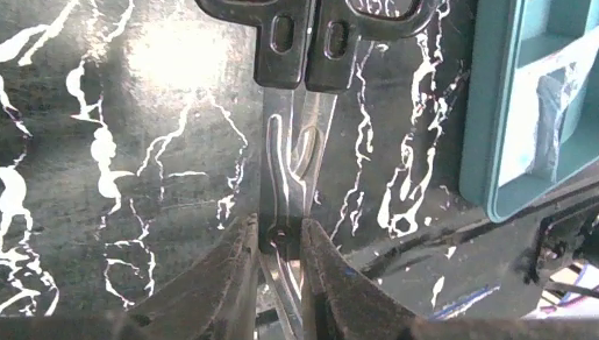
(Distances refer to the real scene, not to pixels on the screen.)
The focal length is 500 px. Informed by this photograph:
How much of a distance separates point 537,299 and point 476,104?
1.046ft

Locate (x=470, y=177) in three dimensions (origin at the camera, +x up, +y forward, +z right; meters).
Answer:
(-0.005, 0.353, 0.119)

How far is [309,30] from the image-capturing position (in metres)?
0.12

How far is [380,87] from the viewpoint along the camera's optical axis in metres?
0.29

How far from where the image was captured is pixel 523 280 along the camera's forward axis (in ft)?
1.67

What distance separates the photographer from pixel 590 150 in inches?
17.04

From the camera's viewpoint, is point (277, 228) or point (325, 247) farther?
point (277, 228)

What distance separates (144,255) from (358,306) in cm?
13.9

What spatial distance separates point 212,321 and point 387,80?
238 millimetres

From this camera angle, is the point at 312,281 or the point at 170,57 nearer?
the point at 312,281

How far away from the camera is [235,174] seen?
20.7cm

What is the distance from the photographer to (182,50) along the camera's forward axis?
17.4 cm

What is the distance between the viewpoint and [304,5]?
0.12 meters

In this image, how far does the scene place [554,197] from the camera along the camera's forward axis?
1.544ft

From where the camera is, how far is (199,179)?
0.654 ft

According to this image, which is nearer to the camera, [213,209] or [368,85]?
[213,209]

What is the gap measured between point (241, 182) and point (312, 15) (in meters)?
0.10

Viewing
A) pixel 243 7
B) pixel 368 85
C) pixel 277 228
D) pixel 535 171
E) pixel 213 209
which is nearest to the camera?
pixel 243 7

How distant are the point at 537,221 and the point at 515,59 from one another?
0.23 m

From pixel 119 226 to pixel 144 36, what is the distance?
7.2 centimetres

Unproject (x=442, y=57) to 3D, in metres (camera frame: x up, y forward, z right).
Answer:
(0.068, 0.304, 0.086)

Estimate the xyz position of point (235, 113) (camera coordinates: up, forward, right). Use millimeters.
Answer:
(22, 197, -25)

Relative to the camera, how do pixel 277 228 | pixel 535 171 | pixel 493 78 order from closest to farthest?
pixel 277 228
pixel 493 78
pixel 535 171
